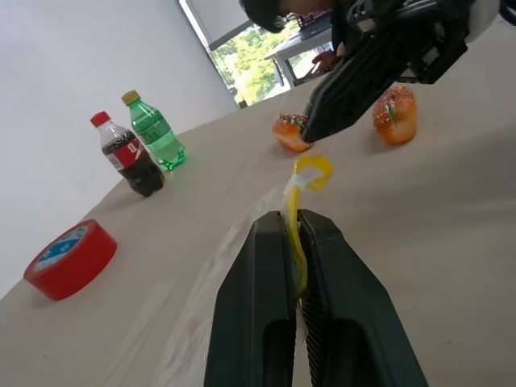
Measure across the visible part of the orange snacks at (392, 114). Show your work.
Physical size ≈ 4.0 cm
Edge pixels: (371, 115), (416, 114)
Size in pixels = √((416 - 371)² + (115 - 114)²) = 45 px
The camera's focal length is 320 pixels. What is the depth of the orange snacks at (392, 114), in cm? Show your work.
Distance from the camera = focal length · physical size / size in pixels = 320 · 4.0 / 45 = 28.4 cm
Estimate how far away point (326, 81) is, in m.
0.17
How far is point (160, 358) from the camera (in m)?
0.24
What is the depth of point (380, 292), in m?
0.06
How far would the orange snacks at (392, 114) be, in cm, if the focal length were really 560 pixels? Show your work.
Distance from the camera = focal length · physical size / size in pixels = 560 · 4.0 / 45 = 49.8 cm
